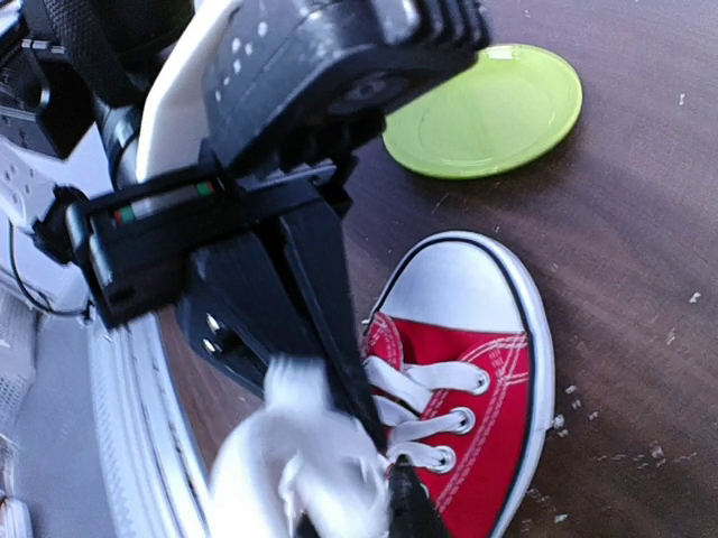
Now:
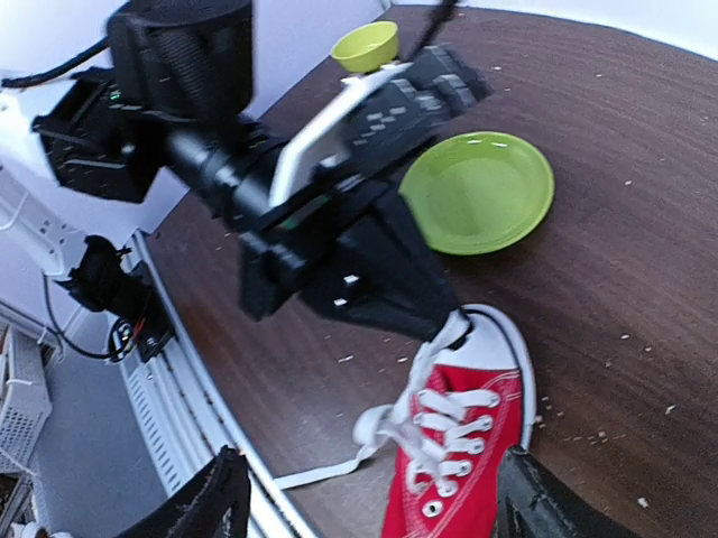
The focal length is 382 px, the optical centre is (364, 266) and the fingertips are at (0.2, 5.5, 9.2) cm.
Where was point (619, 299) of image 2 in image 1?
[684, 241]
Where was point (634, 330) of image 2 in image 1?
[708, 286]
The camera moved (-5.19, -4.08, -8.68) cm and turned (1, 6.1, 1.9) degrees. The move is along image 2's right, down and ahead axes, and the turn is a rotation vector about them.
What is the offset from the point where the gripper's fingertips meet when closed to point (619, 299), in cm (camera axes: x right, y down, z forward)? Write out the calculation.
Match in image 1: (684, 241)
Lens distortion: too large to triangulate
Depth by eye ≈ 25.0 cm
Right of the camera ≈ 19.9 cm
Down from the camera ≈ 2.6 cm
Offset = (right, down, depth) − fingertips = (19.9, 2.6, 25.0) − (0.2, 5.5, 9.2) = (19.7, -2.9, 15.8) cm
Would closing now pinch that exact spot? no
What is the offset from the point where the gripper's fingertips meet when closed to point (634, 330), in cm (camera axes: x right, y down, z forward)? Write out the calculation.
Match in image 1: (708, 286)
Lens distortion: too large to triangulate
Depth by eye ≈ 23.5 cm
Right of the camera ≈ 20.4 cm
Down from the camera ≈ 4.8 cm
Offset = (right, down, depth) − fingertips = (20.4, 4.8, 23.5) − (0.2, 5.5, 9.2) = (20.2, -0.7, 14.3) cm
Would closing now pinch that exact spot? no
